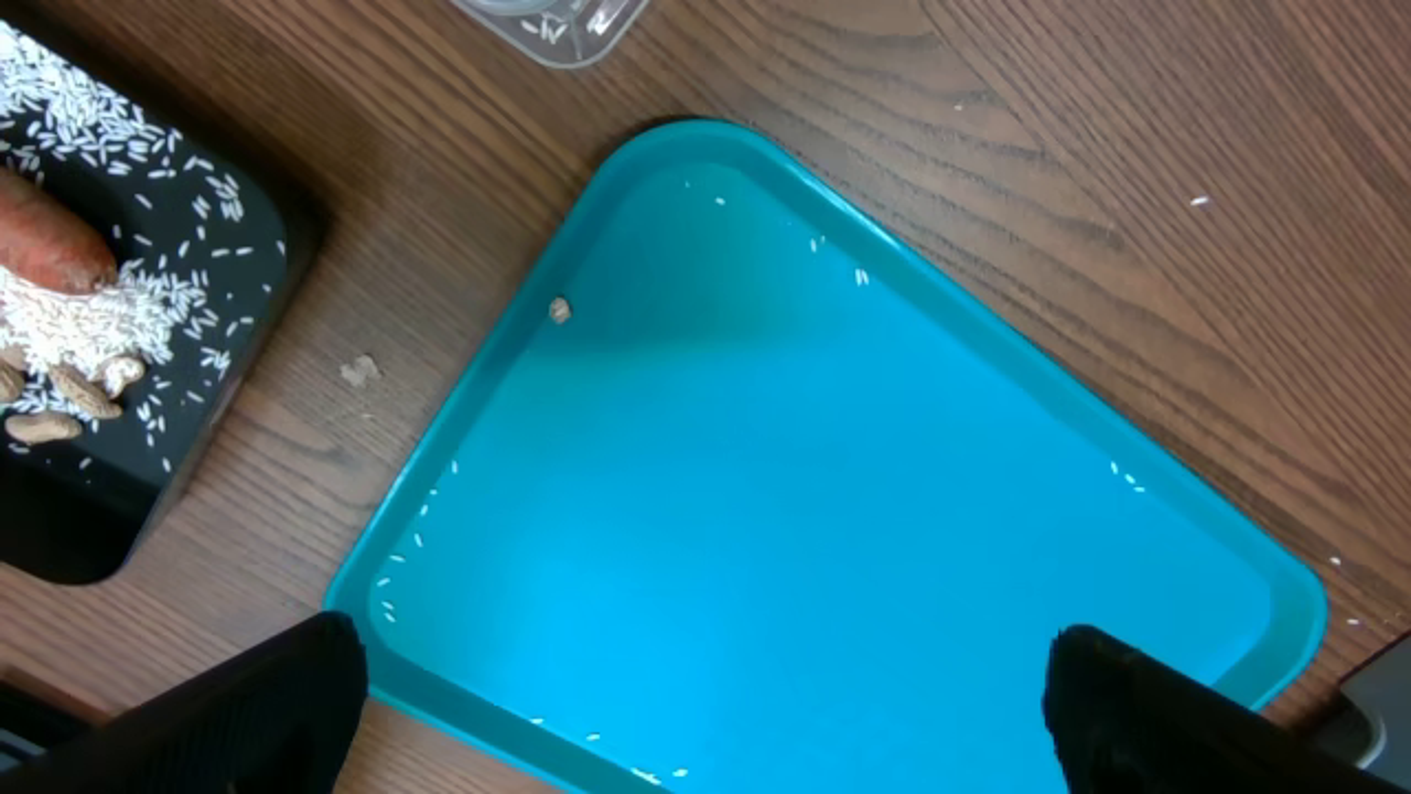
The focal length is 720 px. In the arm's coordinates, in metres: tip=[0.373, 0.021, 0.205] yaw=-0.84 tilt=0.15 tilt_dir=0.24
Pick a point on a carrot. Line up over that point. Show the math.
Carrot: at (56, 254)
Going straight down, the gripper lands at: (669, 319)
Gap right in the picture ~ -0.219 m
Gap up in the picture ~ 0.028 m
Picture right, in the arm's axes = (cos(yaw), sin(yaw)) = (cos(-0.84), sin(-0.84)) = (0.667, -0.745)
Picture up, in the arm's axes = (-sin(yaw), cos(yaw)) = (0.745, 0.667)
Move = gap right * picture right + gap up * picture up = -0.219 * (0.667, -0.745) + 0.028 * (0.745, 0.667) = (-0.125, 0.182) m
Target = tip + move = (0.373, 0.021) + (-0.125, 0.182) = (0.248, 0.203) m
Distance to move = sqrt((-0.125)**2 + 0.182**2) = 0.221 m
Lined up already (within 0.02 m)? 0.221 >= 0.02, so no
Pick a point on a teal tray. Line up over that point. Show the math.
Teal tray: at (761, 514)
Going straight down, the gripper lands at: (669, 319)
Gap right in the picture ~ 0.041 m
Gap up in the picture ~ -0.091 m
Picture right, in the arm's axes = (cos(yaw), sin(yaw)) = (cos(-0.84), sin(-0.84)) = (0.667, -0.745)
Picture up, in the arm's axes = (-sin(yaw), cos(yaw)) = (0.745, 0.667)
Move = gap right * picture right + gap up * picture up = 0.041 * (0.667, -0.745) + (-0.091) * (0.745, 0.667) = (-0.040, -0.091) m
Target = tip + move = (0.373, 0.021) + (-0.040, -0.091) = (0.333, -0.070) m
Distance to move = sqrt((-0.040)**2 + (-0.091)**2) = 0.099 m
Lined up already (within 0.02 m)? 0.099 >= 0.02, so no
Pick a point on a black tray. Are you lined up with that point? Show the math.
Black tray: at (84, 508)
Going straight down, the gripper lands at: (669, 319)
Gap right in the picture ~ -0.248 m
Gap up in the picture ~ -0.079 m
Picture right, in the arm's axes = (cos(yaw), sin(yaw)) = (cos(-0.84), sin(-0.84)) = (0.667, -0.745)
Picture up, in the arm's axes = (-sin(yaw), cos(yaw)) = (0.745, 0.667)
Move = gap right * picture right + gap up * picture up = -0.248 * (0.667, -0.745) + (-0.079) * (0.745, 0.667) = (-0.224, 0.132) m
Target = tip + move = (0.373, 0.021) + (-0.224, 0.132) = (0.149, 0.153) m
Distance to move = sqrt((-0.224)**2 + 0.132**2) = 0.260 m
Lined up (within 0.02 m)? 0.260 >= 0.02, so no
